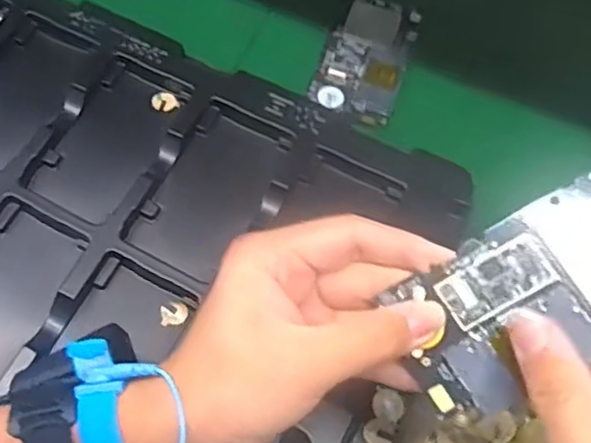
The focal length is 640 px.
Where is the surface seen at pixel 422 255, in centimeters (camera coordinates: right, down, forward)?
(5.3, 1.6, 30.5)

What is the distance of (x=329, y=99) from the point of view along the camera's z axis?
20.40 inches

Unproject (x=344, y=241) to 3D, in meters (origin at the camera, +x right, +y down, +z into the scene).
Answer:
(0.019, 0.009, 0.297)

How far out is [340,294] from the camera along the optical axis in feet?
1.013

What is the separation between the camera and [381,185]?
18.38 inches

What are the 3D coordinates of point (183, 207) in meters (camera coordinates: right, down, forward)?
(-0.081, -0.010, 0.448)

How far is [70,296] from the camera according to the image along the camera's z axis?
15.35 inches

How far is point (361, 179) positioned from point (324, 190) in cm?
2.6

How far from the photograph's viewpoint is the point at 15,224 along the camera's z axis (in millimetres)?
408

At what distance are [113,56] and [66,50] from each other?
3.8 centimetres

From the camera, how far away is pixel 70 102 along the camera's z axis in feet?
1.494

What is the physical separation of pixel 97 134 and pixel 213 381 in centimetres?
24.8

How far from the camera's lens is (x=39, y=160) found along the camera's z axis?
1.406 ft

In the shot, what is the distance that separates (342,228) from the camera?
11.74 inches

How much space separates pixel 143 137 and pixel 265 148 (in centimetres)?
9.0

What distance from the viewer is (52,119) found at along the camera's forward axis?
0.444 metres
